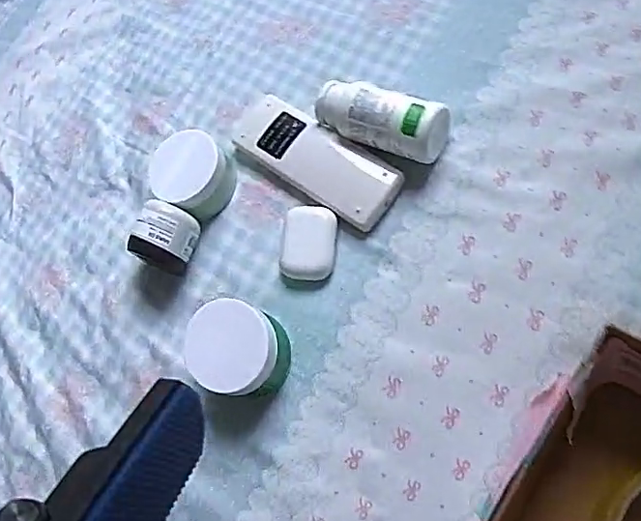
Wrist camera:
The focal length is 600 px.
viewer distance to the spot at <594, 47> - 40.9 cm.
depth reading for the spot at <261, 1> - 52.8 cm.
the spot at <443, 415> camera depth - 39.0 cm.
